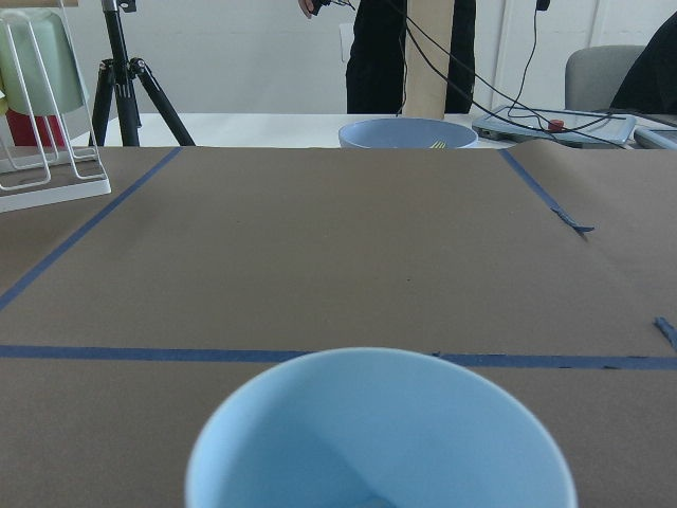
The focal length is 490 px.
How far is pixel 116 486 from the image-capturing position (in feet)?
0.644

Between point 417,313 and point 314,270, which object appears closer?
point 417,313

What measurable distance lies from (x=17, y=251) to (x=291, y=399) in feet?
1.032

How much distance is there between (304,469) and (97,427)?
0.110 m

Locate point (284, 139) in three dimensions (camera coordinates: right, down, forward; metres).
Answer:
(-0.116, -0.248, 1.038)

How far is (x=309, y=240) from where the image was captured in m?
0.388

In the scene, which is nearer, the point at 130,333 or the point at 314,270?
the point at 130,333

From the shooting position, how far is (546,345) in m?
0.272

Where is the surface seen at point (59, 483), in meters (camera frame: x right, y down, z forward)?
(-0.113, 0.091, 0.197)

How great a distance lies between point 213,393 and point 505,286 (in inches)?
7.79

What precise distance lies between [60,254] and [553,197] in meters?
0.425

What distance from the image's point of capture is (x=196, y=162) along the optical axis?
564 mm

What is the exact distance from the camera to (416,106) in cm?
116.0

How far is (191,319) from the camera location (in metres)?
0.296

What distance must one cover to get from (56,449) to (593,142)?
3.210 ft

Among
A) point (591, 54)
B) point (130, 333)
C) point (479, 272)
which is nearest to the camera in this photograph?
point (130, 333)

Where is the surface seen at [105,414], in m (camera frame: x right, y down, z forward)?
(-0.109, 0.074, 0.230)

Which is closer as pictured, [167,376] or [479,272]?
[167,376]

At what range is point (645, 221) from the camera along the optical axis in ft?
1.370

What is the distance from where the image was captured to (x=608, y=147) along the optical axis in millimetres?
915

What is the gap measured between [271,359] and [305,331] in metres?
0.029

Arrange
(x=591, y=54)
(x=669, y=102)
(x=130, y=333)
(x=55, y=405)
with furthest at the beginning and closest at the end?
(x=591, y=54) → (x=669, y=102) → (x=130, y=333) → (x=55, y=405)

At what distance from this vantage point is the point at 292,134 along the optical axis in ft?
3.529
